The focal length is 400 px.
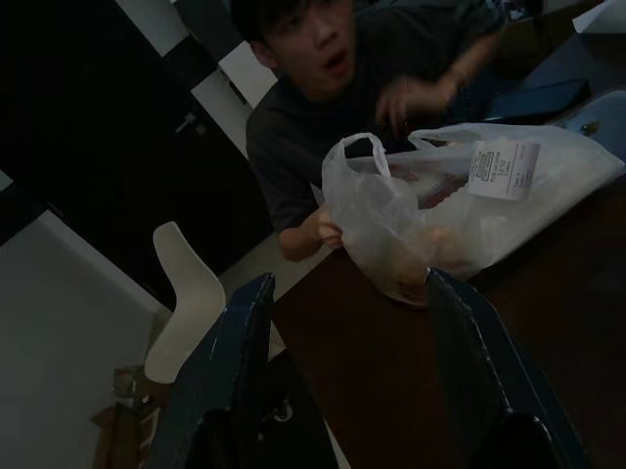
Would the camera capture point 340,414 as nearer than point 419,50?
Yes

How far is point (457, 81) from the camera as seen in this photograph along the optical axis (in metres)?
0.740

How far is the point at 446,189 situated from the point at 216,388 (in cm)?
41.6

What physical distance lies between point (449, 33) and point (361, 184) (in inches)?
20.15

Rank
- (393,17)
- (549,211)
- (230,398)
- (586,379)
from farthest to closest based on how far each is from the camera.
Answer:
(393,17) → (549,211) → (586,379) → (230,398)

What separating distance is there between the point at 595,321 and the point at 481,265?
101 mm

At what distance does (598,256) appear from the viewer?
1.147ft

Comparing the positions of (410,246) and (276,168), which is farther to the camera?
(276,168)

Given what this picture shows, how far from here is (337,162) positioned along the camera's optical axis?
476mm

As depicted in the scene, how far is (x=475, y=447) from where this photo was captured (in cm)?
7.6

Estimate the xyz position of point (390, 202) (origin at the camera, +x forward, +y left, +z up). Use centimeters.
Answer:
(43.2, -8.0, 3.4)

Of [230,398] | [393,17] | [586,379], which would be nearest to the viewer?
[230,398]

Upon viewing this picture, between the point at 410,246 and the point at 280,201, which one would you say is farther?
the point at 280,201

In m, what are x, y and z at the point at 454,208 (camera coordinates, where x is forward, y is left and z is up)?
(0.393, -0.136, 0.025)

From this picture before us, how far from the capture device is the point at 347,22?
23.95 inches

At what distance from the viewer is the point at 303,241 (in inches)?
30.27

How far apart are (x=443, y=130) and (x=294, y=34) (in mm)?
284

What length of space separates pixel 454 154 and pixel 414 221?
9.3cm

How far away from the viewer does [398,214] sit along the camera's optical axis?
0.422 meters

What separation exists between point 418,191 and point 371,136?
0.087 meters

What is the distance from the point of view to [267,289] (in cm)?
10.5

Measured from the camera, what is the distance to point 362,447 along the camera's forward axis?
34.4cm

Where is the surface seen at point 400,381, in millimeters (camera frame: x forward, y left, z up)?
(373, -79, -137)
